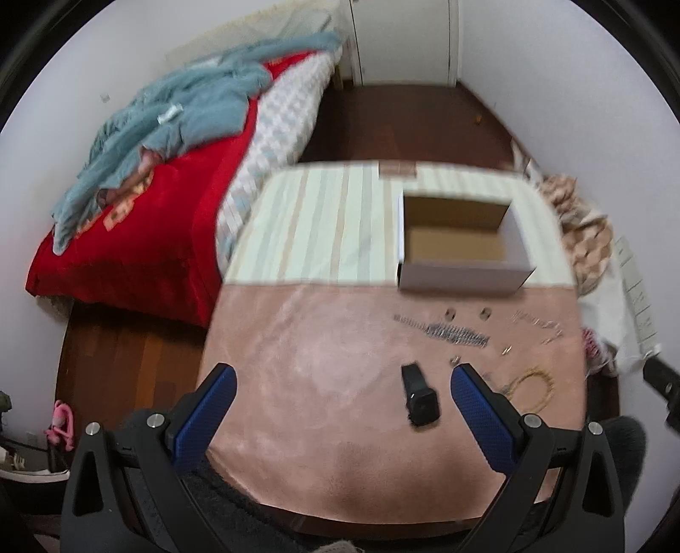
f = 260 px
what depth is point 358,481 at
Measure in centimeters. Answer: 24.6 cm
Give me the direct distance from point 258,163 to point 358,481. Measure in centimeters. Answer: 60.9 cm
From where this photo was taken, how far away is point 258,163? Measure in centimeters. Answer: 51.5 cm
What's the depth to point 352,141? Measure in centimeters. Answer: 130.9 cm
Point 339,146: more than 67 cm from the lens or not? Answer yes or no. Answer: yes
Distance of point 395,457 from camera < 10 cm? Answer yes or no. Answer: no
